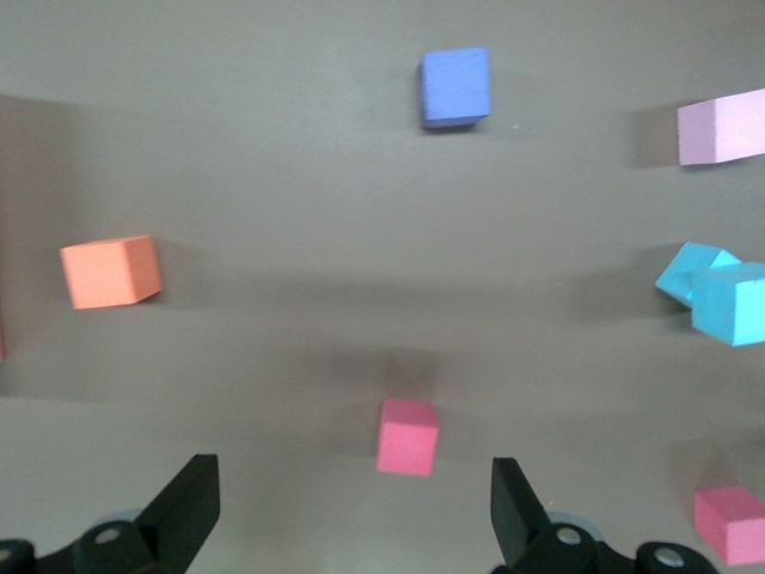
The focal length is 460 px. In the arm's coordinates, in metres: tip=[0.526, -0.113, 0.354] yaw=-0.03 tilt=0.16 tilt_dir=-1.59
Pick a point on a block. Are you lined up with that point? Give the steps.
Block: pixel (110, 272)
Spot straight below the gripper: (376, 266)
Gap right in the image ≈ -0.259 m
Gap up in the image ≈ 0.013 m
Image right, in the arm's axes = (cos(yaw), sin(yaw)) = (cos(-0.03), sin(-0.03)) = (1.000, -0.030)
Image up, in the arm's axes = (-sin(yaw), cos(yaw)) = (0.030, 1.000)
Move = gap right * image right + gap up * image up = -0.259 * (1.000, -0.030) + 0.013 * (0.030, 1.000) = (-0.259, 0.021) m
New position = tip + move = (0.526, -0.113) + (-0.259, 0.021) = (0.267, -0.092) m
Length of the move = sqrt((-0.259)^2 + 0.021^2) = 0.260 m
Lined up (within 0.02 m)? 0.260 >= 0.02, so no
